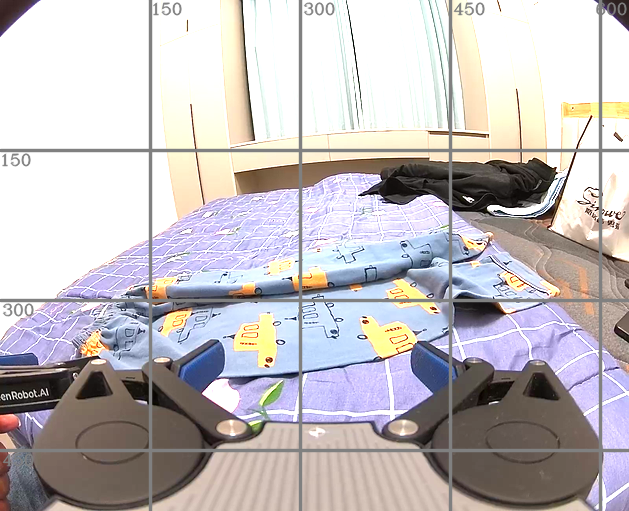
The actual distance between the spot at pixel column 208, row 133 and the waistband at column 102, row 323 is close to 1931 millimetres.
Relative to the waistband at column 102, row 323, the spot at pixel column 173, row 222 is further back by 1753 millimetres.
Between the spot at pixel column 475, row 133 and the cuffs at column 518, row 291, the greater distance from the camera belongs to the spot at pixel column 475, row 133.
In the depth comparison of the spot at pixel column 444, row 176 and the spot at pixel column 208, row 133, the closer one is the spot at pixel column 444, row 176.
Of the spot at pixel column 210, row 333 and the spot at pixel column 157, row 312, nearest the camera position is the spot at pixel column 210, row 333.
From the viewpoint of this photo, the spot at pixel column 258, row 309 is 344 millimetres away.
